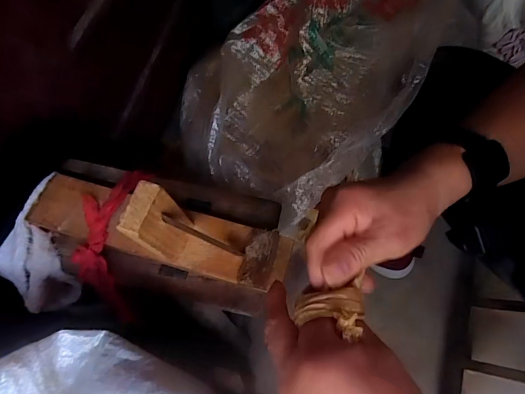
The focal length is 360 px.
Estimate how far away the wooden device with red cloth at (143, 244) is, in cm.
34.2
